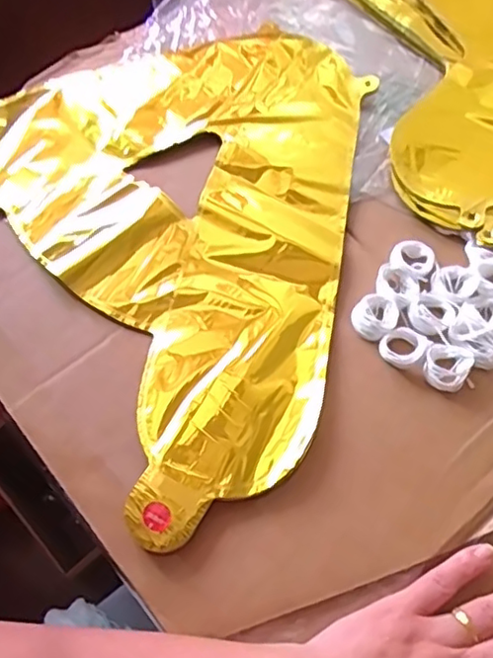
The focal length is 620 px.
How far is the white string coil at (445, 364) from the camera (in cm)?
37.4
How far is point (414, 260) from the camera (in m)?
0.40
